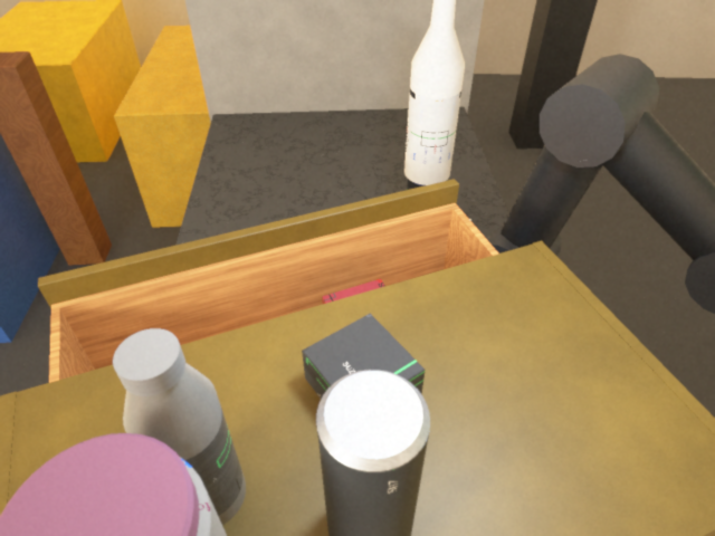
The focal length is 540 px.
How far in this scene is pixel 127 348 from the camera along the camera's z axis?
253 mm

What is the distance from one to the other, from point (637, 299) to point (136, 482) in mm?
2041

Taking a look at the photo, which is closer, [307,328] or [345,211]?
[307,328]

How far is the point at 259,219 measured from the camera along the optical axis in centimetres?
109.5

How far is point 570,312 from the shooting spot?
47.0cm

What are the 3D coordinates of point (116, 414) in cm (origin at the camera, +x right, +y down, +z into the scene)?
(-17.9, 10.9, 39.9)

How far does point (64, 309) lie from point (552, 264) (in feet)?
1.576

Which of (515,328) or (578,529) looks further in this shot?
(515,328)

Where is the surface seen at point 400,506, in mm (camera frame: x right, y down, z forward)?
(21, 118, 266)

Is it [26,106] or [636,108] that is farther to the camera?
[26,106]

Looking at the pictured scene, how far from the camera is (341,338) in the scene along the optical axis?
402 mm

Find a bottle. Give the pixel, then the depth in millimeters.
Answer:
[180, 413], 262 millimeters

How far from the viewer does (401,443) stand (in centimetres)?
23.7

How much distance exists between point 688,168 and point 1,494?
716mm

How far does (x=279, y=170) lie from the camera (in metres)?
1.224

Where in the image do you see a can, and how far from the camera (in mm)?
(372, 453), 233 mm

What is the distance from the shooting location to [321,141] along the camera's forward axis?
1316 mm

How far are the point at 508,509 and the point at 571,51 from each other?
243.3 cm

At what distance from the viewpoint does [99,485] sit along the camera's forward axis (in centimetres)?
22.1
